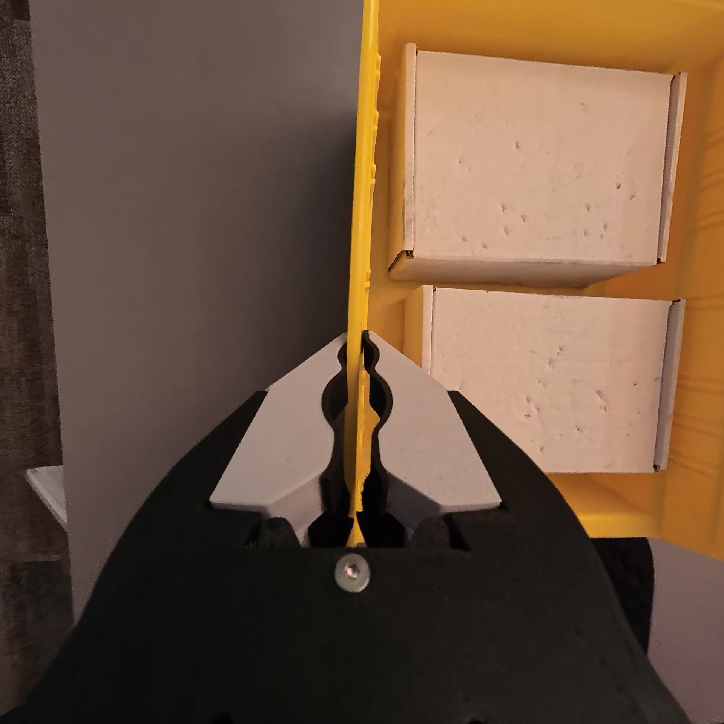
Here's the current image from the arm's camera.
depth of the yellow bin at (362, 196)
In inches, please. That's 4.6 in.
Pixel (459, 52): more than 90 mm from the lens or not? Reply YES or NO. YES.
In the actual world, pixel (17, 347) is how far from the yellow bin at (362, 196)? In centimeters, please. 124.7 cm
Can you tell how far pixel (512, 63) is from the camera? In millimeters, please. Around 158 mm.
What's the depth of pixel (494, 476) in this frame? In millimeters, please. 70 mm from the camera.
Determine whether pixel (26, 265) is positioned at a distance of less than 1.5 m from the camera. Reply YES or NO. YES.
